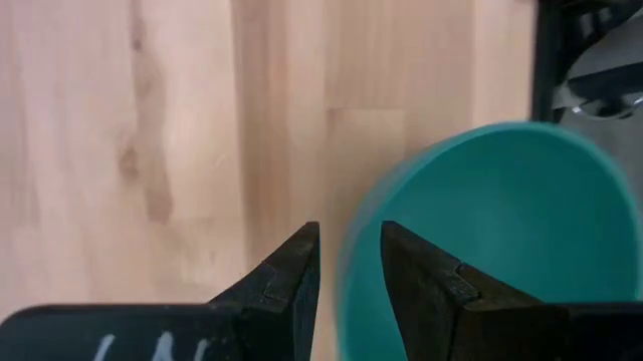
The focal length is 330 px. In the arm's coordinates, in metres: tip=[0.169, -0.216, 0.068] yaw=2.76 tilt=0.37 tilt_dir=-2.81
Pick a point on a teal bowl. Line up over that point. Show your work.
Teal bowl: pixel (502, 231)
Spot straight below the gripper: (306, 204)
Gap right in the image ≈ 0.104 m
Gap up in the image ≈ -0.015 m
Image right, in the arm's axes = (cos(yaw), sin(yaw)) = (cos(2.76), sin(2.76)) = (-0.928, 0.372)
Image up, in the arm's axes = (-sin(yaw), cos(yaw)) = (-0.372, -0.928)
Move = gap right * image right + gap up * image up = 0.104 * (-0.928, 0.372) + (-0.015) * (-0.372, -0.928) = (-0.091, 0.053) m
Target = tip + move = (0.169, -0.216) + (-0.091, 0.053) = (0.078, -0.163) m
Distance to move = sqrt((-0.091)^2 + 0.053^2) = 0.105 m
Lined up before the move (within 0.02 m)? 0.105 >= 0.02, so no
